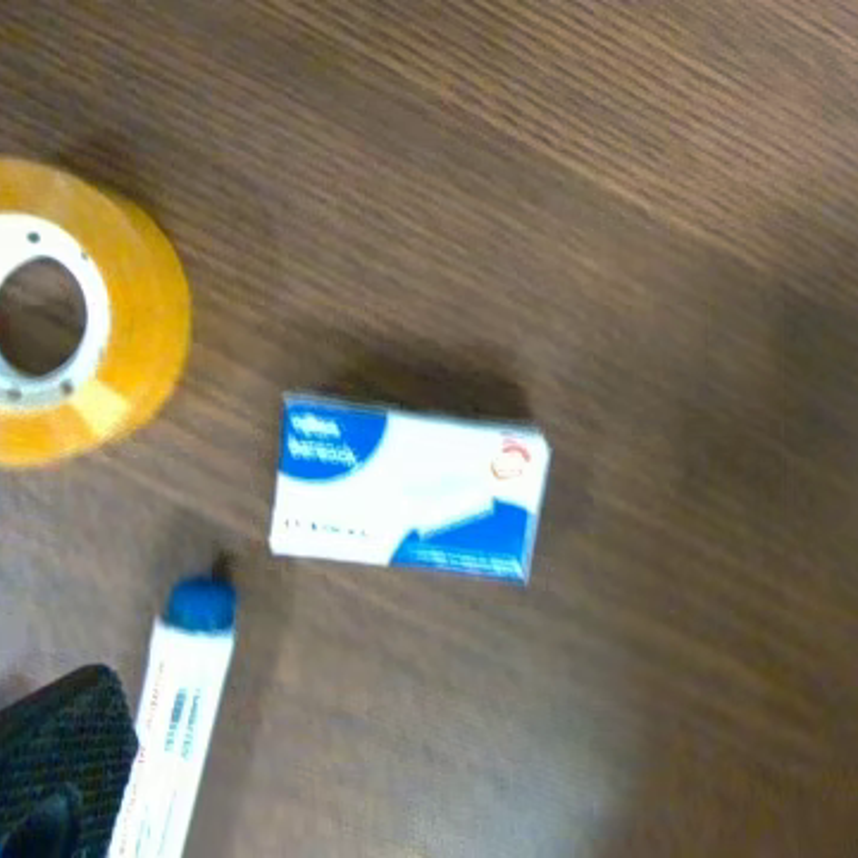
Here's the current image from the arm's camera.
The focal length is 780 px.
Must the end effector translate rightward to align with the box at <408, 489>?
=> no
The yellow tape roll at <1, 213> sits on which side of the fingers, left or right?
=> left
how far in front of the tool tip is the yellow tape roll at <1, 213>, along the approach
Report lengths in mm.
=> 71 mm
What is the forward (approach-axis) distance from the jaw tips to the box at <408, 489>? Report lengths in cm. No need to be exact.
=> 6 cm
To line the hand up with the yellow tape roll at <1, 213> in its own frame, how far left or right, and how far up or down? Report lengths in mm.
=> left: 93 mm and up: 47 mm
